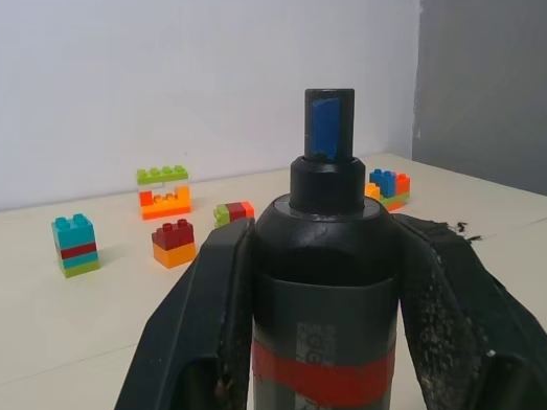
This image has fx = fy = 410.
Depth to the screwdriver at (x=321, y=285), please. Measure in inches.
3.2 in

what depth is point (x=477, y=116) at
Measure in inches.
28.1 in

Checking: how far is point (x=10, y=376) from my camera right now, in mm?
255 mm

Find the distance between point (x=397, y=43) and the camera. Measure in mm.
782 mm

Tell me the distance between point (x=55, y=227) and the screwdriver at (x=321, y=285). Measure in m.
0.350 m

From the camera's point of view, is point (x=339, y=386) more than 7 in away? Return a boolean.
false

